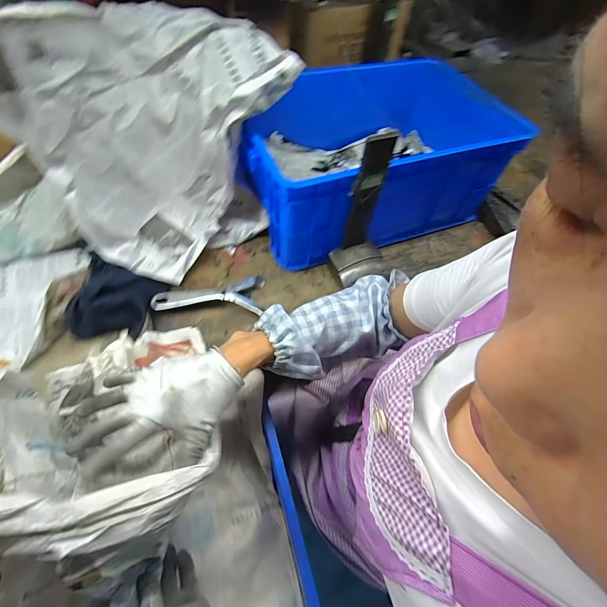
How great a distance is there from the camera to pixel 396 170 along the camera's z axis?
0.494m

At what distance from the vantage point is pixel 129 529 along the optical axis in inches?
9.01

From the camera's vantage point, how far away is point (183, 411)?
0.992ft

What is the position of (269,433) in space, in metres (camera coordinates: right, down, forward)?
(-0.047, 0.180, 0.425)

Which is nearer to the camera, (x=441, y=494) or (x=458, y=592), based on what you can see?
(x=458, y=592)

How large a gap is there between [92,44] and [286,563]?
0.752m

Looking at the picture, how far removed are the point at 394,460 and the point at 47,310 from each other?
21.59 inches

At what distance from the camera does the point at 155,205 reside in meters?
0.580

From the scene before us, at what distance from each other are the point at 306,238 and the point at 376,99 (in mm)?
468

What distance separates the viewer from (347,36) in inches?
39.07

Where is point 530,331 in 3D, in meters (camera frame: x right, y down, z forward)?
(0.049, 0.006, 0.066)

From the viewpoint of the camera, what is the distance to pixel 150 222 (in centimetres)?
57.0

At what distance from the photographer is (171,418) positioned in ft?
0.981

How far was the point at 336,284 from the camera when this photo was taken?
1.969ft

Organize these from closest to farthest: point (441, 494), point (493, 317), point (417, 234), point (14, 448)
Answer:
1. point (441, 494)
2. point (493, 317)
3. point (14, 448)
4. point (417, 234)

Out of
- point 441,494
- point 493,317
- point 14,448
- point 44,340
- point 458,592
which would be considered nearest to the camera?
point 458,592

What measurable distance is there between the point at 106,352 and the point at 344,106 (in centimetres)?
73.1

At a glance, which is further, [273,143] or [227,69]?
[273,143]

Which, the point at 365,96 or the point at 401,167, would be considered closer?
the point at 401,167

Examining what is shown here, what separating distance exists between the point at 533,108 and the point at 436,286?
119.5 centimetres

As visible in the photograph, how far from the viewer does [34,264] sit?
57.7 cm

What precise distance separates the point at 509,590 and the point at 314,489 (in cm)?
42.5

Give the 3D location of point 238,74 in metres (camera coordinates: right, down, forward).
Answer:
(-0.113, -0.397, 0.530)
